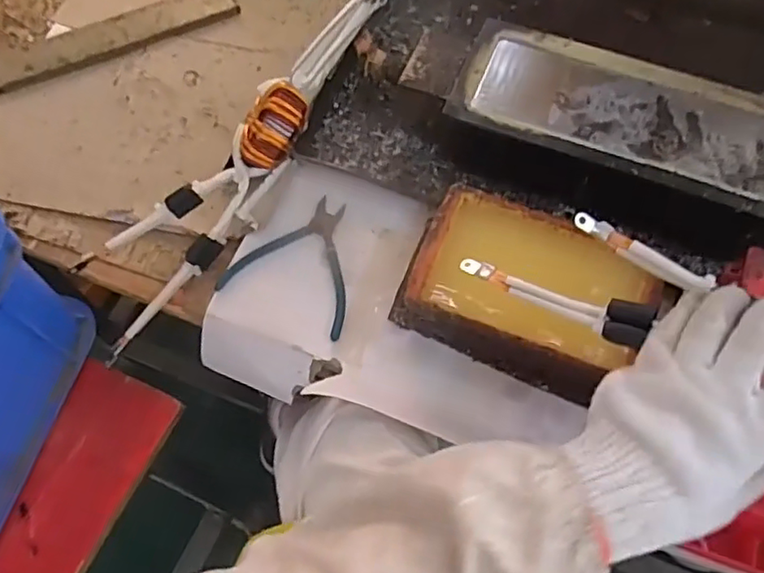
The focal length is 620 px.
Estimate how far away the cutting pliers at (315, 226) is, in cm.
60.2
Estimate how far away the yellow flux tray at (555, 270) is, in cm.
55.2
